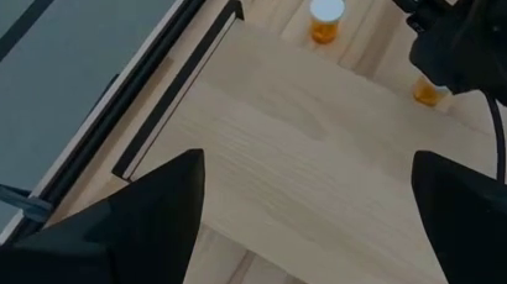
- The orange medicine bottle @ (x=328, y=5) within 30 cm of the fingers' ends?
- no
